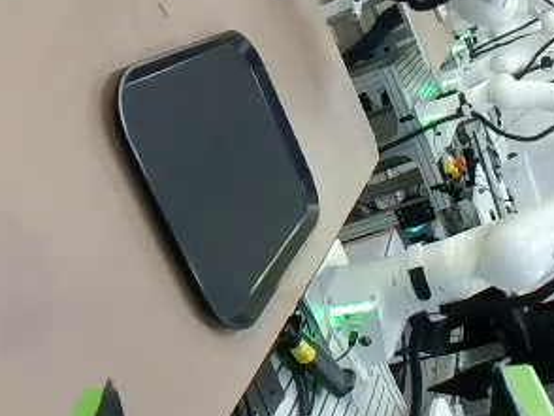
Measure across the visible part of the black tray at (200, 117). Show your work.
Actual size ≈ 25.8 cm
Edge pixels: (171, 55), (274, 289)
Size in the image = √((274 − 171)² + (289 − 55)²) = 256 px
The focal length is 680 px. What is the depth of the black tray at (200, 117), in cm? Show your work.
Depth = focal length × actual size / size in the image = 680 × 25.8 / 256 = 68.5 cm
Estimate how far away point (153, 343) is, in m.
0.50
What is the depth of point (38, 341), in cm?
39.7
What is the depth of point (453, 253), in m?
1.10
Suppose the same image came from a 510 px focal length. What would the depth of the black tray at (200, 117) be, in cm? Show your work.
Depth = focal length × actual size / size in the image = 510 × 25.8 / 256 = 51.4 cm
